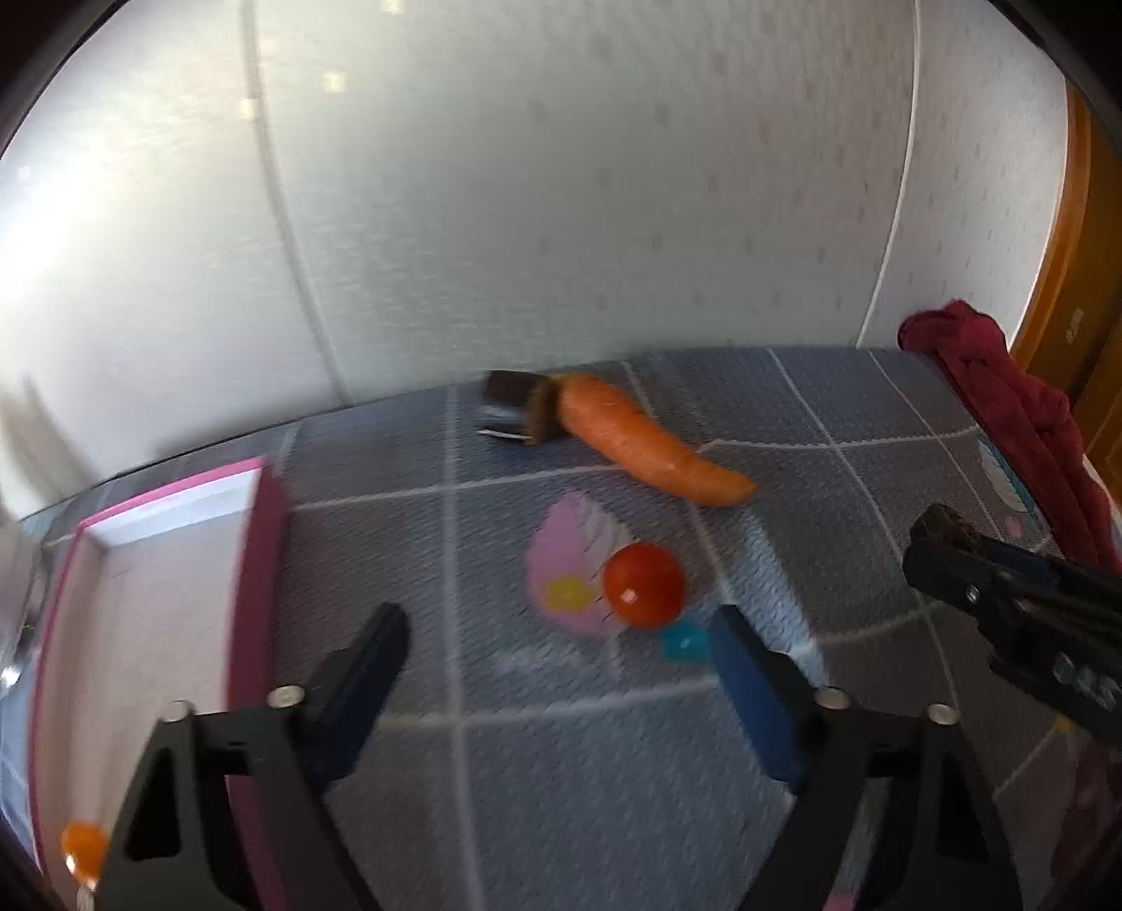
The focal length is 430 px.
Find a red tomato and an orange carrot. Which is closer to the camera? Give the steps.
Red tomato: pixel (644, 586), depth ≈ 13.6 cm
Orange carrot: pixel (649, 439), depth ≈ 17.9 cm
Comparison: 13.6 < 17.9
Closer to the camera: red tomato
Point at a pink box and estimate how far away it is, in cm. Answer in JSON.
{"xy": [257, 561], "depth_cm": 14.7}
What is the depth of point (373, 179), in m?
0.154
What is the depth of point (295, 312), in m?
0.195
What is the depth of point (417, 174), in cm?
15.8
